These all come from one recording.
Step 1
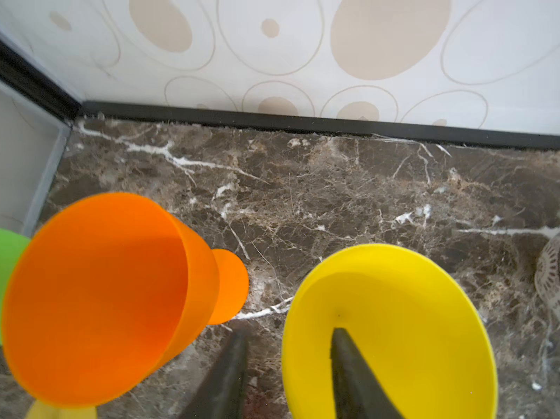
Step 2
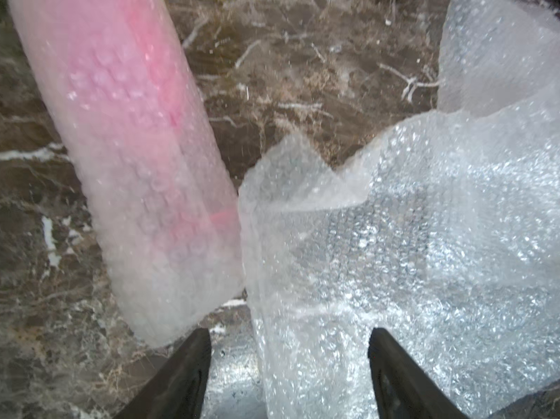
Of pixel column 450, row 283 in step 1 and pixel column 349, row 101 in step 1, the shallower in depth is pixel column 450, row 283 in step 1.
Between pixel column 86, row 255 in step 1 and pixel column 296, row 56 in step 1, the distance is 9.9 inches.
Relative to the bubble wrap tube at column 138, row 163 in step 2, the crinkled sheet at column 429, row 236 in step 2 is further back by 4.4 inches.
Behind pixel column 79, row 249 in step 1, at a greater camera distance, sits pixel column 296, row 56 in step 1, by 5.0 inches.
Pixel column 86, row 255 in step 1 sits 5.3 inches from the camera.
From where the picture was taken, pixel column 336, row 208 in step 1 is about 10.9 inches away.
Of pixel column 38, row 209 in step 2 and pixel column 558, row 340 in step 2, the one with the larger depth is pixel column 558, row 340 in step 2.
